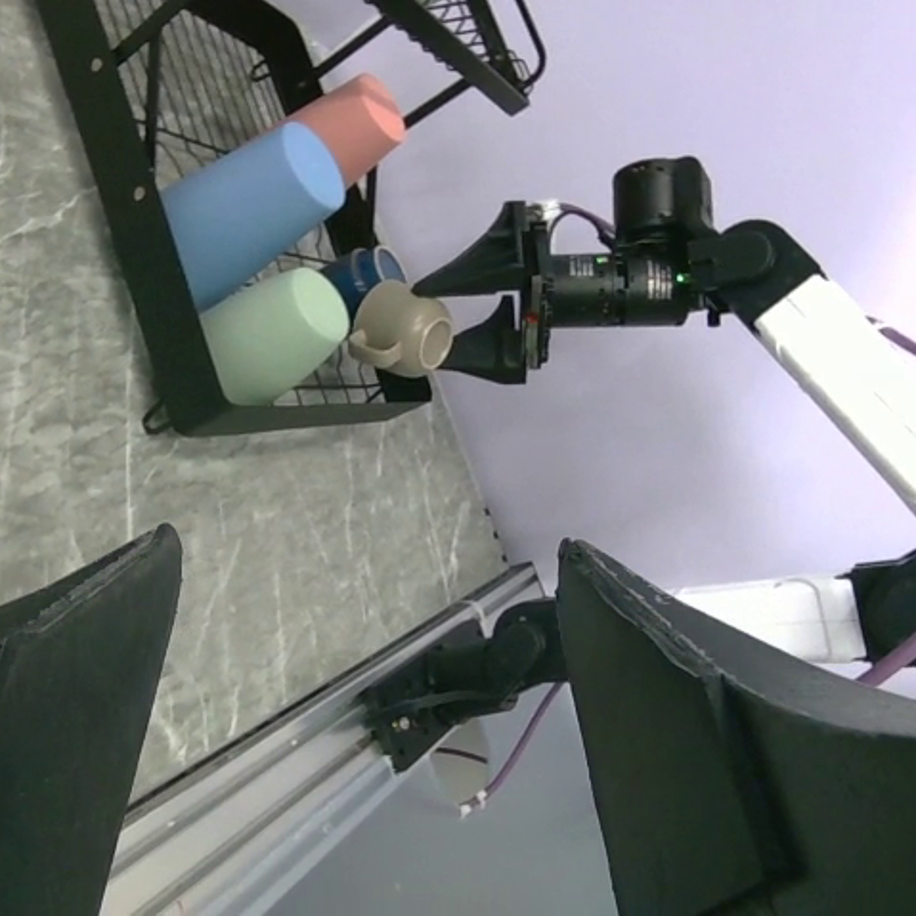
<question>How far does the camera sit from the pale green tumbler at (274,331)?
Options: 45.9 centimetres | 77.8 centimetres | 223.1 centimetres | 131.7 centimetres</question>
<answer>45.9 centimetres</answer>
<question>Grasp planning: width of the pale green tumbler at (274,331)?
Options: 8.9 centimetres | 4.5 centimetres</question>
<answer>8.9 centimetres</answer>
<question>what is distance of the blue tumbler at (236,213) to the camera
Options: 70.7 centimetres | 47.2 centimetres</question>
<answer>47.2 centimetres</answer>
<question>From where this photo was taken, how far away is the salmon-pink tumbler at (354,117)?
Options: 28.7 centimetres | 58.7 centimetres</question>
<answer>58.7 centimetres</answer>
